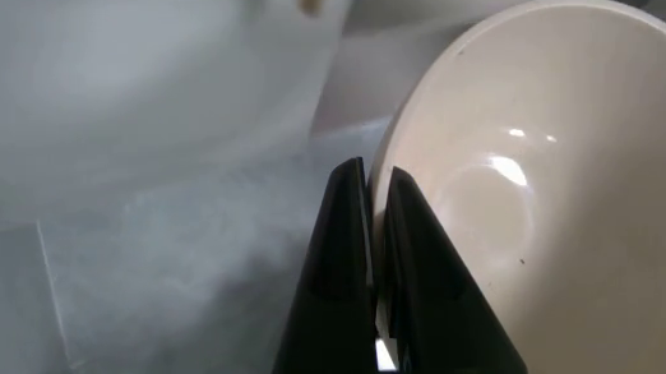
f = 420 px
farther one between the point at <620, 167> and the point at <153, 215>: The point at <153, 215>.
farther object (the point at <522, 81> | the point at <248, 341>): The point at <248, 341>.
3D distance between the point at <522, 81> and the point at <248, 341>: 649 mm.
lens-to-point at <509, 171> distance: 172 mm.
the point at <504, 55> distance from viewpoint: 135 mm.
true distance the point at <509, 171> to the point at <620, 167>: 42 mm.
